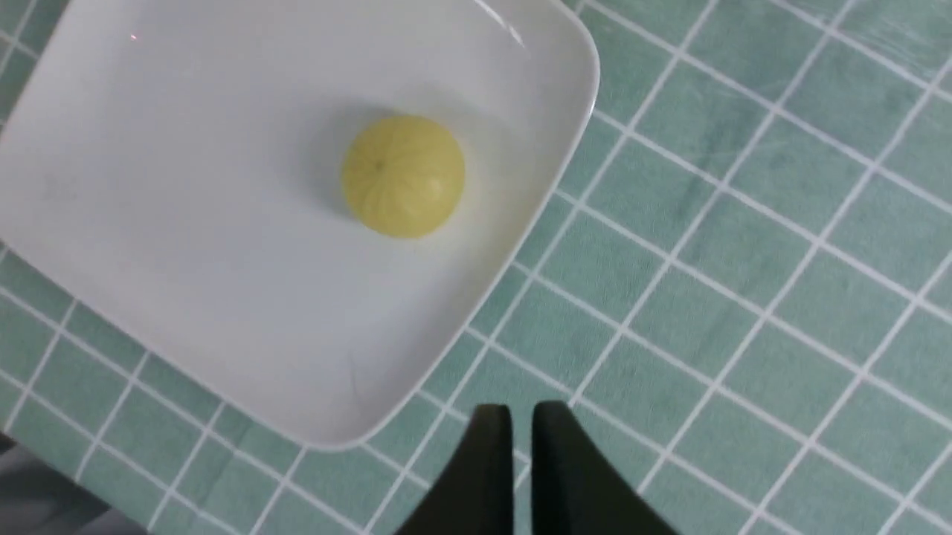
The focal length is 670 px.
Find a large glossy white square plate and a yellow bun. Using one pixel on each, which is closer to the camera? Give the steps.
Large glossy white square plate: pixel (199, 102), depth ~ 33.2 cm
Yellow bun: pixel (404, 169), depth ~ 27.6 cm
Compare the depths: 27.6 < 33.2
Closer: yellow bun
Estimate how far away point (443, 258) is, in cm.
32.0
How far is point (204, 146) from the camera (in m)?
0.334
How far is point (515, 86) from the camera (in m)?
0.305
